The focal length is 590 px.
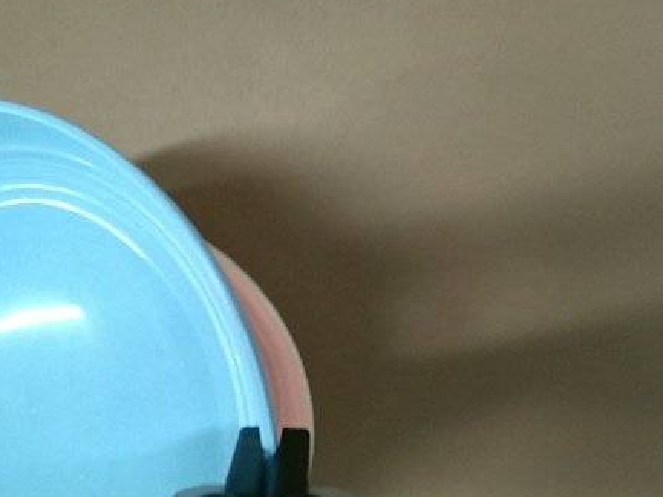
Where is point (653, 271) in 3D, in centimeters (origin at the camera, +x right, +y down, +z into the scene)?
(13.6, 1.0, 25.3)

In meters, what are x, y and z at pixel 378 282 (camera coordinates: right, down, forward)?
(0.021, 0.015, 0.271)

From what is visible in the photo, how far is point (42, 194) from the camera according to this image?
0.167m

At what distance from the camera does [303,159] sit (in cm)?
26.8

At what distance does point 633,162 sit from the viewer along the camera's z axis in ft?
0.814

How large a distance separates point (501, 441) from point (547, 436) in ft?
0.067

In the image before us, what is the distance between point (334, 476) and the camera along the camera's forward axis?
28.8 cm

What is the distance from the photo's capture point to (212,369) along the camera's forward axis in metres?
0.168

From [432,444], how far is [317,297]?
0.088 m

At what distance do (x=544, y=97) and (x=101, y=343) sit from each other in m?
0.197

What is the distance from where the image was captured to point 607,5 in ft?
0.790

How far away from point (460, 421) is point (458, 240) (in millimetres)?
84

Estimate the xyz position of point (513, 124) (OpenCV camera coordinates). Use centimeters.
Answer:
(7.7, -5.3, 25.3)

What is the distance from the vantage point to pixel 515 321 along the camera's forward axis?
0.265 meters

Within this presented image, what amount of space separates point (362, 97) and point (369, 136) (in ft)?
0.058

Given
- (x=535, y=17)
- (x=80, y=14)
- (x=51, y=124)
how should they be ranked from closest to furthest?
(x=51, y=124) < (x=535, y=17) < (x=80, y=14)

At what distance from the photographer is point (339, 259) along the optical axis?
0.273 metres

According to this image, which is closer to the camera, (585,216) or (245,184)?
(585,216)

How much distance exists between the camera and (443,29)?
251 mm

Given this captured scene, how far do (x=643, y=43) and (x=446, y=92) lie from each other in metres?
0.080

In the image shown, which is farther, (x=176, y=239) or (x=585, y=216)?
(x=585, y=216)

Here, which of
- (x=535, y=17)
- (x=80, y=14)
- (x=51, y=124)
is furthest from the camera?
(x=80, y=14)

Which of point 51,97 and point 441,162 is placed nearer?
point 441,162
